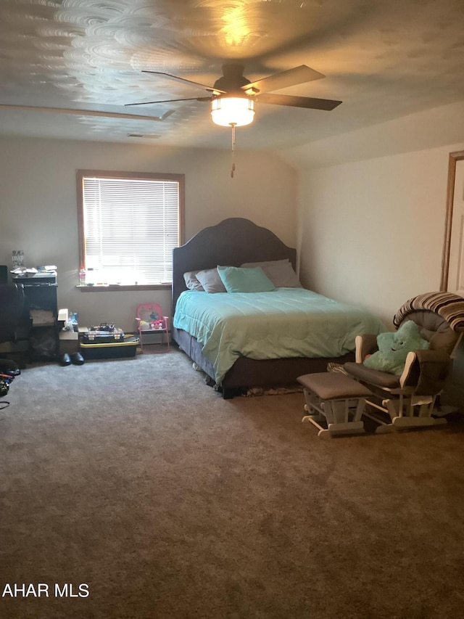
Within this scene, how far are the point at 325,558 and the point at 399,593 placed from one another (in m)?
0.33

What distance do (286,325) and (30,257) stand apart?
10.0 feet

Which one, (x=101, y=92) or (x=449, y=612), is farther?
(x=101, y=92)

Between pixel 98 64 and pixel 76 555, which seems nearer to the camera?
pixel 76 555

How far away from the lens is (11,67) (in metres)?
3.03

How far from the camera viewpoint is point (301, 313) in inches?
177

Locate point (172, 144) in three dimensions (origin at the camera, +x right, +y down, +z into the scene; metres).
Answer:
(-0.67, -1.85, 5.89)

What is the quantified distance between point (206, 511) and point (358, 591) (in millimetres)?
844

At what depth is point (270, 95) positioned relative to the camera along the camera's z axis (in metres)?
3.10

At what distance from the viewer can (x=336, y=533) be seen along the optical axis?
8.10 feet

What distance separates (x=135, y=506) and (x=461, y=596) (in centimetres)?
152

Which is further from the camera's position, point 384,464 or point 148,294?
point 148,294

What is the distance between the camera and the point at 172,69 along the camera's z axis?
3.07m

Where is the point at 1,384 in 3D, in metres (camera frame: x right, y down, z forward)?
(-1.95, 0.63, 4.43)

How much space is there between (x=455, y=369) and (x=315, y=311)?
1.21 m

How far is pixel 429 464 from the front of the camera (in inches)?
126

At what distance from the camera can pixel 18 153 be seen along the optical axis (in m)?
5.57

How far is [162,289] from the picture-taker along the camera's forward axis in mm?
6277

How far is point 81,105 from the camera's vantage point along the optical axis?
13.5 ft

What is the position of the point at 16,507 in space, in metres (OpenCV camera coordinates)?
(-1.08, 0.99, 2.63)

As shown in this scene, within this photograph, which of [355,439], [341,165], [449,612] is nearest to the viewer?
[449,612]

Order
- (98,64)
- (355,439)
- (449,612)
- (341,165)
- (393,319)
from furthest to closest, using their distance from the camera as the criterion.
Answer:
(341,165)
(393,319)
(355,439)
(98,64)
(449,612)

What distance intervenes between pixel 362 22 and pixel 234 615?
8.12 feet
